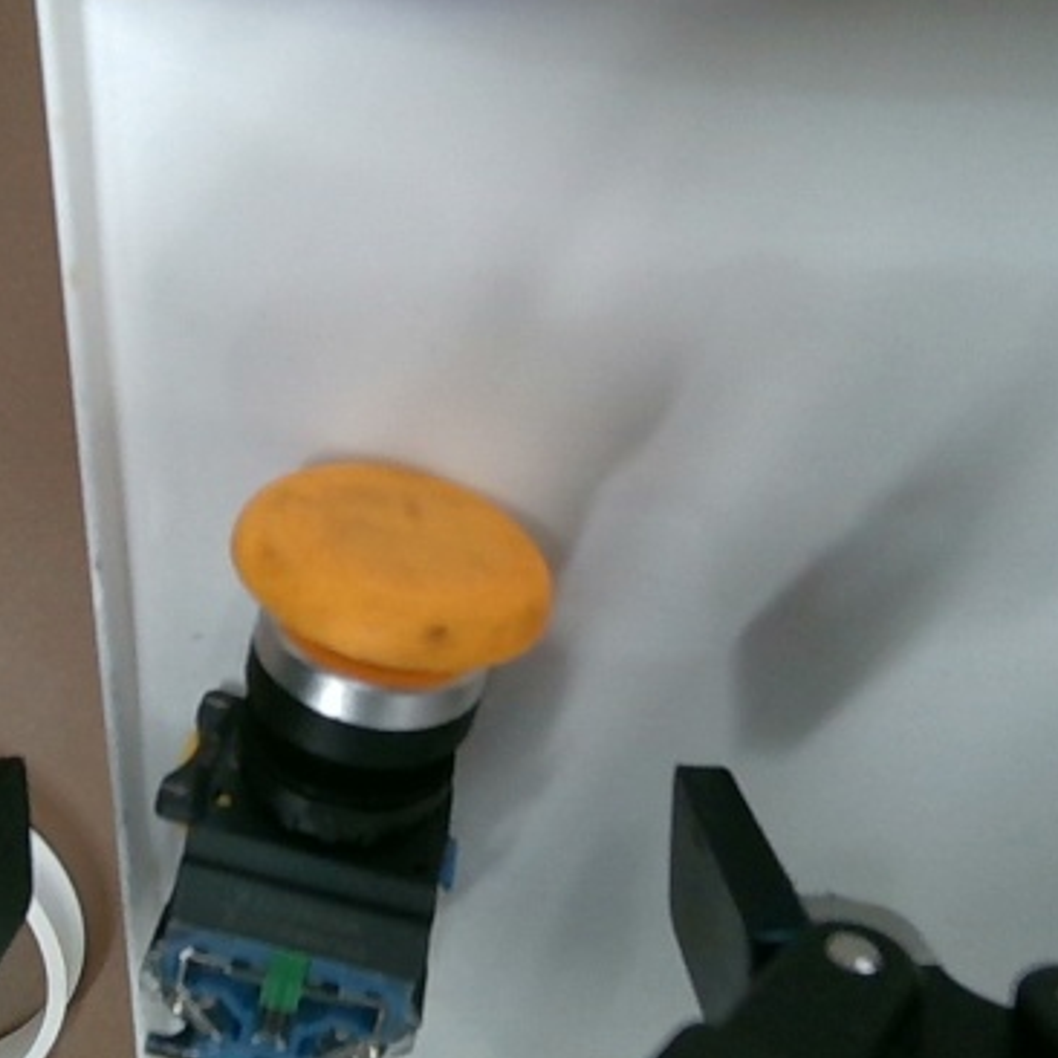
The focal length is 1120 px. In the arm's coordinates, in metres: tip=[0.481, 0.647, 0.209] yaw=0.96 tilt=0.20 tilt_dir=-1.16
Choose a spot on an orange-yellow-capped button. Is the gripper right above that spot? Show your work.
Orange-yellow-capped button: at (391, 570)
Where the gripper would land: (364, 786)
Offset right in the picture ≈ 0.005 m
Offset up in the picture ≈ 0.034 m
Picture right, in the arm's axes = (cos(yaw), sin(yaw)) = (cos(0.96), sin(0.96)) = (0.574, 0.819)
Picture up, in the arm's axes = (-sin(yaw), cos(yaw)) = (-0.819, 0.574)
Move = offset right × picture right + offset up × picture up = 0.005 × (0.574, 0.819) + 0.034 × (-0.819, 0.574) = (-0.025, 0.024) m
New position = tip + move = (0.481, 0.647) + (-0.025, 0.024) = (0.456, 0.671) m
Distance to move = √((-0.025)² + 0.024²) = 0.035 m
Lined up (within 0.02 m)? 0.035 ≥ 0.02, so no
